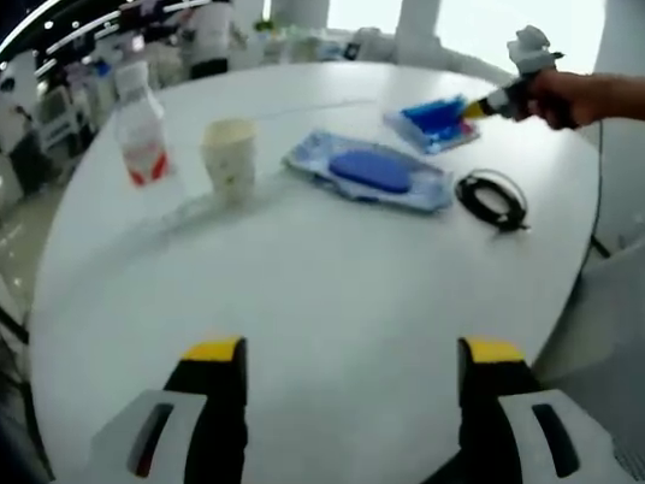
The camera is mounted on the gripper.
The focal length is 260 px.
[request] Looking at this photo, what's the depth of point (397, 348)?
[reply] The depth is 0.173 m.
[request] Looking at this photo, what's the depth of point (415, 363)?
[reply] The depth is 0.165 m.
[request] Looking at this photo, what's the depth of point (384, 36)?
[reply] The depth is 1.769 m.
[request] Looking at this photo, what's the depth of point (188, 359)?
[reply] The depth is 0.087 m.
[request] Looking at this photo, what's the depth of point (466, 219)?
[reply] The depth is 0.274 m.
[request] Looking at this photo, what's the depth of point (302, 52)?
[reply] The depth is 2.651 m.
